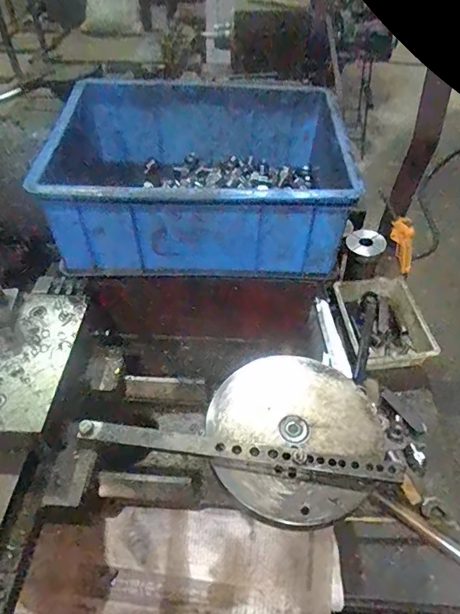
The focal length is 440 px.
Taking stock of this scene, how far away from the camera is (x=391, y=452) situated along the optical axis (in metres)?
0.613

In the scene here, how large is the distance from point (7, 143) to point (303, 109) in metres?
0.477

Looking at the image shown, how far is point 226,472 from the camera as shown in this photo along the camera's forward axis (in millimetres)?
457

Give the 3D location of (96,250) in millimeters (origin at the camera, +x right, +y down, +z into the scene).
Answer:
(-180, -77, 599)

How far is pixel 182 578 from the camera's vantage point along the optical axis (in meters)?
0.506

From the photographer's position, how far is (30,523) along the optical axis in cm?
43.0

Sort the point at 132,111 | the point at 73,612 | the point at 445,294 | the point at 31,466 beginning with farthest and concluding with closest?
the point at 445,294 > the point at 132,111 > the point at 73,612 > the point at 31,466

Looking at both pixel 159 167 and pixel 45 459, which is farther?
pixel 159 167

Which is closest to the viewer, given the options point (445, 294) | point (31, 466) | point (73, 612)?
point (31, 466)

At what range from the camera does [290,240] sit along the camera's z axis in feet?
1.918

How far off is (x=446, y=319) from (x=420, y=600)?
1.587 meters

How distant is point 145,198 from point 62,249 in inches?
6.15

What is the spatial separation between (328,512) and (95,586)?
29.1 cm

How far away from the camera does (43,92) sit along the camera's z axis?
1368mm

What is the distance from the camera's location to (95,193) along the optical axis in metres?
0.514

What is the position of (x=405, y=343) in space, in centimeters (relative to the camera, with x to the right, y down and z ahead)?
(30.0, 6.2, 76.0)

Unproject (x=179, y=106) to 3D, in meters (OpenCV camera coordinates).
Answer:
(-0.086, -0.343, 0.757)

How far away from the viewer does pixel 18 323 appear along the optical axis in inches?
20.74

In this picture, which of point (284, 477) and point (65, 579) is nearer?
point (284, 477)

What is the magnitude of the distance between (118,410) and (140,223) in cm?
23.4

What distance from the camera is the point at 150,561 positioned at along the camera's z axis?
0.515 metres

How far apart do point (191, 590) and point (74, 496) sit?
17.9cm

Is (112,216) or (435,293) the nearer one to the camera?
(112,216)
